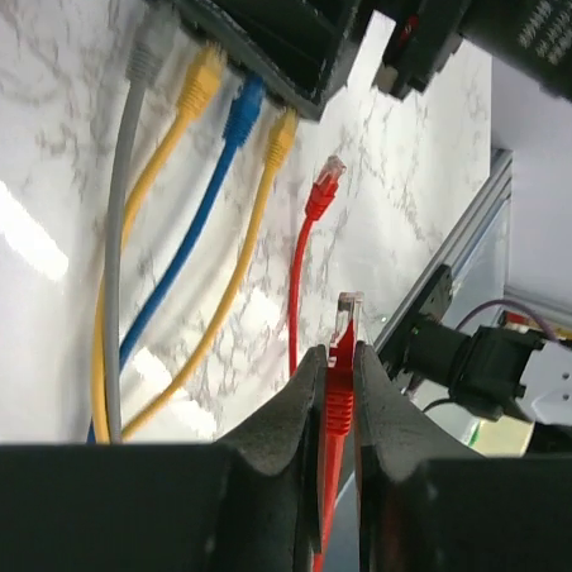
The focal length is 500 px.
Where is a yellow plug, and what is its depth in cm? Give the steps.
Location: (204, 74)
Edges: (191, 117), (214, 44)
Apparent size = √((214 - 191)² + (117 - 44)²) = 77 px
Actual size ≈ 3.4 cm
Distance from the camera = focal length × actual size / apparent size = 500 × 3.4 / 77 = 22.1 cm
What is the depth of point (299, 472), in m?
0.073
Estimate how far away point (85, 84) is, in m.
0.196
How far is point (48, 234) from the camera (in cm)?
20.2
